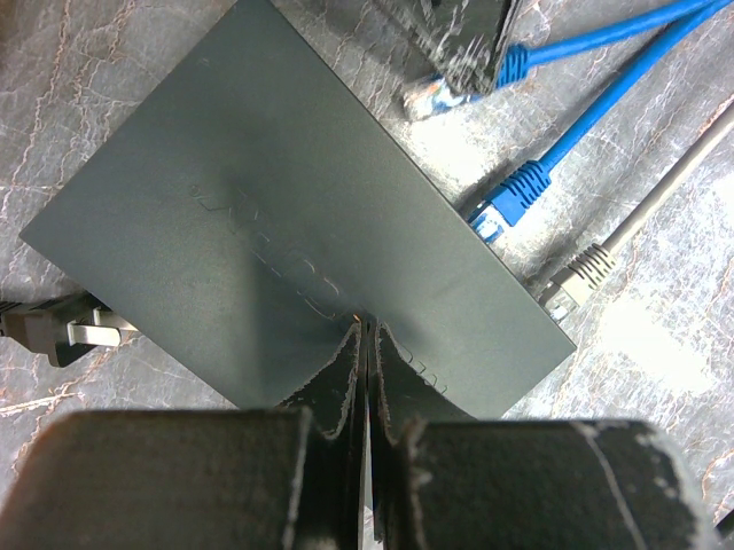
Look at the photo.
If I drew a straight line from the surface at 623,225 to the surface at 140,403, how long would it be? Roughly 20.0 cm in a straight line.
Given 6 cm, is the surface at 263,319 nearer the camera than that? Nope
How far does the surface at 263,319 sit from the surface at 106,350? About 6.8 cm apart.
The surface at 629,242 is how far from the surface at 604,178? Straight line: 3.0 cm.
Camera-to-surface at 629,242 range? 18.5 cm from the camera.
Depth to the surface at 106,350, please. Depth: 16.6 cm.
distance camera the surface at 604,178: The depth is 17.7 cm.
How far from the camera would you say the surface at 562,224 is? That's 17.9 cm.
